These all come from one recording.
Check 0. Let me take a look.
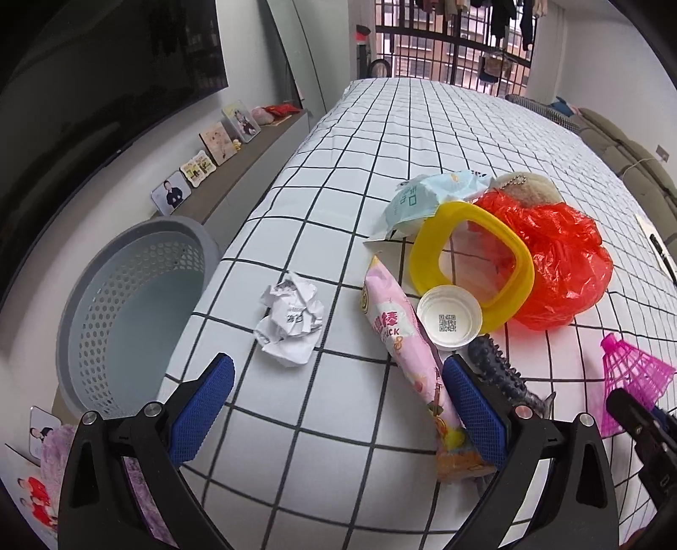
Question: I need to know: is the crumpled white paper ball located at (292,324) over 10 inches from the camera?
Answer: no

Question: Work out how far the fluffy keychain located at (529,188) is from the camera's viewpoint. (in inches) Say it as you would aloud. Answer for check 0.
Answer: six inches

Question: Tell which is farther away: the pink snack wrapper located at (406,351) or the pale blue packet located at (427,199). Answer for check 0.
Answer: the pale blue packet

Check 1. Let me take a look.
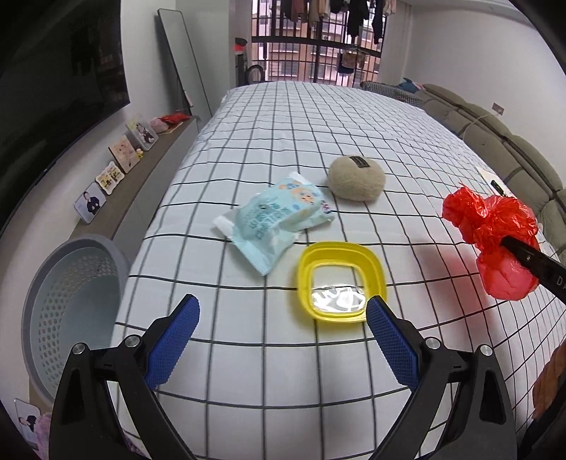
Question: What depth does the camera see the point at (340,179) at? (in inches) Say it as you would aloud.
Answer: nine inches

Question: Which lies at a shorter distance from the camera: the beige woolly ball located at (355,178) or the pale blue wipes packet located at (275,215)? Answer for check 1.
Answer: the pale blue wipes packet

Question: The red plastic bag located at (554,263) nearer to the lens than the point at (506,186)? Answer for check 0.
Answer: yes

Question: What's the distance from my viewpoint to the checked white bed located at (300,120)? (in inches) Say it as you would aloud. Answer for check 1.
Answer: seventeen inches

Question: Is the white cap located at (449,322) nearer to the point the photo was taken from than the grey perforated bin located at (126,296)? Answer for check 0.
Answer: yes

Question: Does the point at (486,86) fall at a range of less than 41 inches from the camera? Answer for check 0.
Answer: no

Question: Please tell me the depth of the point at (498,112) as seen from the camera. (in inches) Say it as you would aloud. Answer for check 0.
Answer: nineteen inches

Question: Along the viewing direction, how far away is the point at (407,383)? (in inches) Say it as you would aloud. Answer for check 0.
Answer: five inches

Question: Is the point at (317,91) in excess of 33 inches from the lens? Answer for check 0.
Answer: yes

